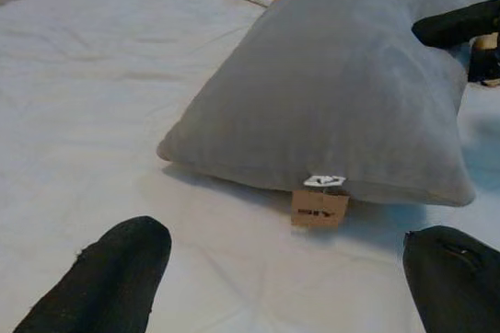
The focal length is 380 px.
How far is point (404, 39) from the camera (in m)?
0.28
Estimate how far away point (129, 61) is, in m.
0.57
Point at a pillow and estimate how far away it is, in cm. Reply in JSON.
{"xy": [330, 89], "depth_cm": 27.7}
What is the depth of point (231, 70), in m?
0.34
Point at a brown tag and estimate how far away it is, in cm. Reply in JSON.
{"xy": [316, 209], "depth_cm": 30.9}
